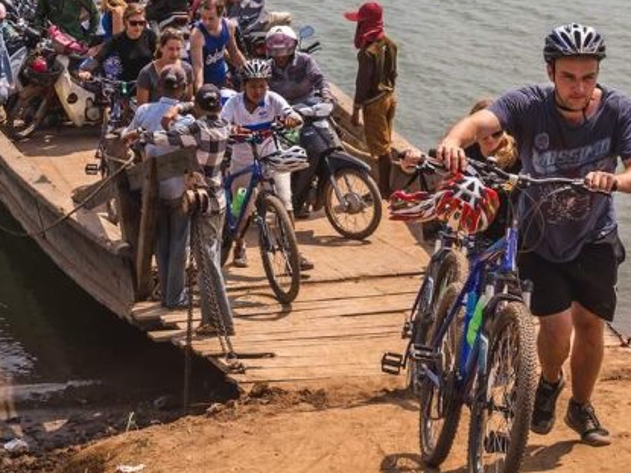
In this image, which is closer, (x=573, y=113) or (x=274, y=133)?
(x=573, y=113)

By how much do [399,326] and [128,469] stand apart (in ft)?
8.01

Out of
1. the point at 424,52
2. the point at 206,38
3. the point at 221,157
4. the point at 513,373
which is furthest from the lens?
the point at 424,52

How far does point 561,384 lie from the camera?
24.7 ft

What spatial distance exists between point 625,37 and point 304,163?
1549 cm

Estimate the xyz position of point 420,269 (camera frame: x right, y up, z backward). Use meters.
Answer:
(0.75, -0.24, -11.38)

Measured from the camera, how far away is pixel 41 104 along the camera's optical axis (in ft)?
50.6

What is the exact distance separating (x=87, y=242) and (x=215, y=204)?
2.47 m

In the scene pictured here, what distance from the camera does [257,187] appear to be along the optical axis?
11015 mm

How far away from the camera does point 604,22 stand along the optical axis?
2628 cm

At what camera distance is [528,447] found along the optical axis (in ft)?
25.3

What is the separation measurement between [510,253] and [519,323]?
34 cm

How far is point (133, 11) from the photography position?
545 inches

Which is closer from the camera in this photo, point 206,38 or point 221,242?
point 221,242

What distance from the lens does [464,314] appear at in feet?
23.8

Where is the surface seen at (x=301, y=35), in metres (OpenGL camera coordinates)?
(-0.11, 1.67, -13.13)

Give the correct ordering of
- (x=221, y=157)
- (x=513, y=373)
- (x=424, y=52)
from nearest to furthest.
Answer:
(x=513, y=373) → (x=221, y=157) → (x=424, y=52)

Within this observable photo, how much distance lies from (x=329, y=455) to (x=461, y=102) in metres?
14.4

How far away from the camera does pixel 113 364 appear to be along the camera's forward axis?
12.8 m

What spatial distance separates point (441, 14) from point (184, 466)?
18.9 m

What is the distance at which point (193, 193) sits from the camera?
9.92m

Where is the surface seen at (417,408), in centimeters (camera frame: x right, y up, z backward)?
(56, -94, -874)

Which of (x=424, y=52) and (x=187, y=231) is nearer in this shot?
(x=187, y=231)
